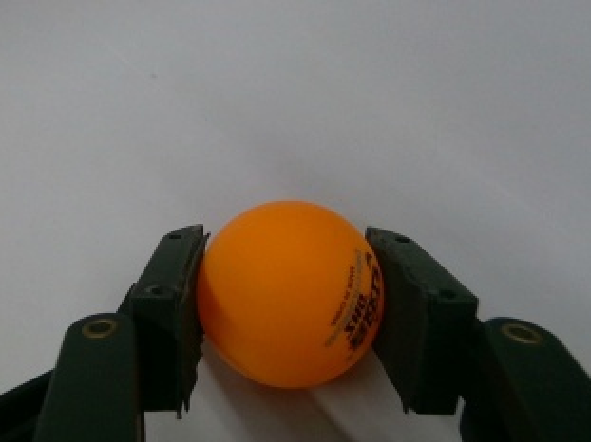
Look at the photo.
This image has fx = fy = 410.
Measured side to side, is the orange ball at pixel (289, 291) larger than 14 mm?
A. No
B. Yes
B
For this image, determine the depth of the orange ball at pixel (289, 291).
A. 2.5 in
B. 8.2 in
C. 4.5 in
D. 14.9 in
A
